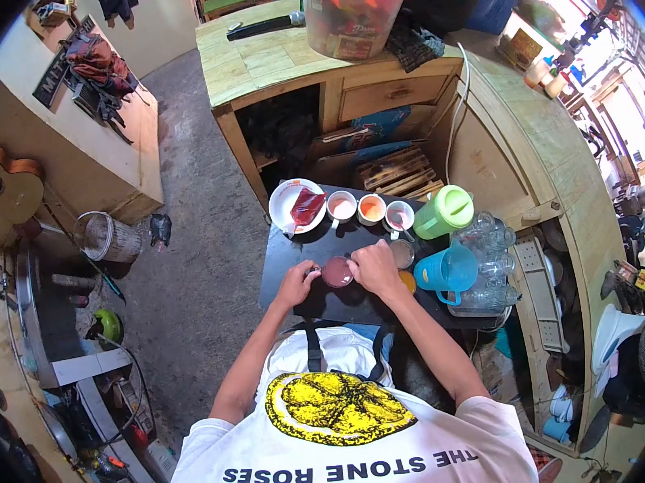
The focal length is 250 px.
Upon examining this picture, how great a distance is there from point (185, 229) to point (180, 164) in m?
0.518

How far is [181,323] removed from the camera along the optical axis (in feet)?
4.241

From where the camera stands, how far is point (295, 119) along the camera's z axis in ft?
2.180

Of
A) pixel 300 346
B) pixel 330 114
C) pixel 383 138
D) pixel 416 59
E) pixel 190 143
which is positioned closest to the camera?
pixel 300 346

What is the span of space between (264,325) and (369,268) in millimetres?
247

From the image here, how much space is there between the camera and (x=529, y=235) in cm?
65.3

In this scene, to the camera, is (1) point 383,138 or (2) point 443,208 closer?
(2) point 443,208

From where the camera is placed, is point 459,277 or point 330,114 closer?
point 459,277

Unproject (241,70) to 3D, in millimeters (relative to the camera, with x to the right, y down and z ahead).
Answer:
(-205, -428, 490)

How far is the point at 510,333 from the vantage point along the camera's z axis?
1.073 meters

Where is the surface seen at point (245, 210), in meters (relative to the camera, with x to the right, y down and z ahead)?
(-0.469, -0.189, 1.461)

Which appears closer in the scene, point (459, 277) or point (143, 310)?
point (459, 277)

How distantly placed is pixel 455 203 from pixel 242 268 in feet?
3.917

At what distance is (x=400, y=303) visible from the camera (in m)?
0.432

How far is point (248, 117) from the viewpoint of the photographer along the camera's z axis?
616mm

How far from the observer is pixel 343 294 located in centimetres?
68.2

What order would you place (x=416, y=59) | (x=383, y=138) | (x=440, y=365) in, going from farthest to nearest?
(x=383, y=138) > (x=416, y=59) > (x=440, y=365)

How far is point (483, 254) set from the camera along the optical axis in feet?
2.348

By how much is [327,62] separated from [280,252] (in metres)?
0.538

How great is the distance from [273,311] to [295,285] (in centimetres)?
8.0

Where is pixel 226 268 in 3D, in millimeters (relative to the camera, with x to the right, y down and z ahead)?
(-565, 157, 1385)

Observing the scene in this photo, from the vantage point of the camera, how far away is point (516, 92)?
20.61 inches

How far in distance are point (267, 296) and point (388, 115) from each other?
2.360 ft
